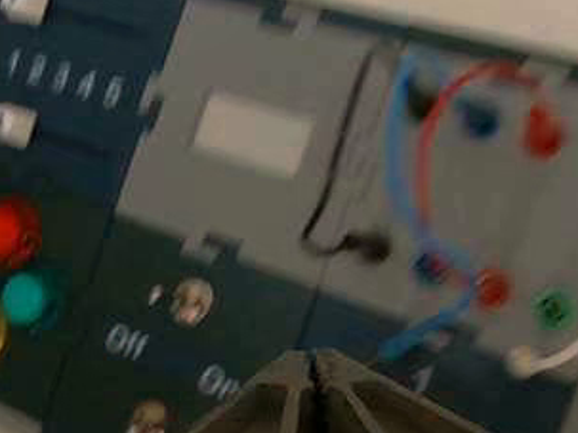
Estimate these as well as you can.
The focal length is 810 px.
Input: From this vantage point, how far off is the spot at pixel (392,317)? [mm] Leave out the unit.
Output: 314
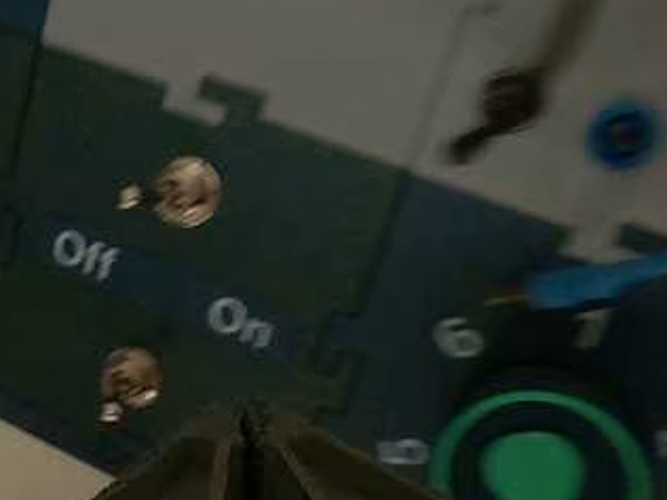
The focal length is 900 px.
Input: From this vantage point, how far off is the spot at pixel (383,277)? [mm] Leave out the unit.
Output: 223
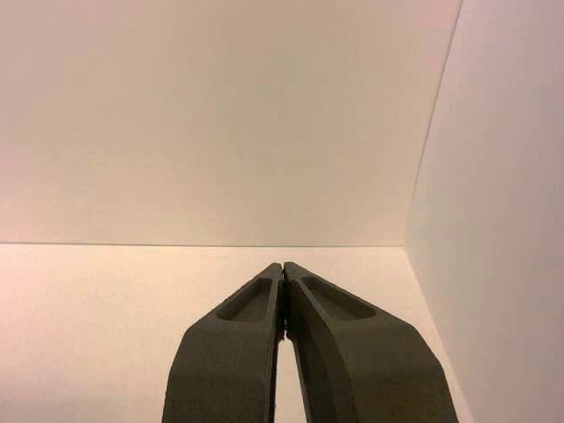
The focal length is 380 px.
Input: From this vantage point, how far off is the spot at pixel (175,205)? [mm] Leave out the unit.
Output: 649
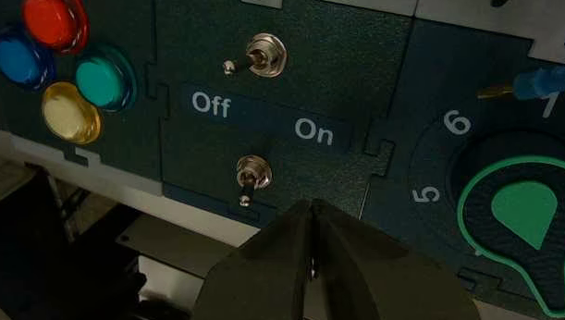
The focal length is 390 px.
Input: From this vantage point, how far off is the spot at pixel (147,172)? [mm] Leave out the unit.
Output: 209
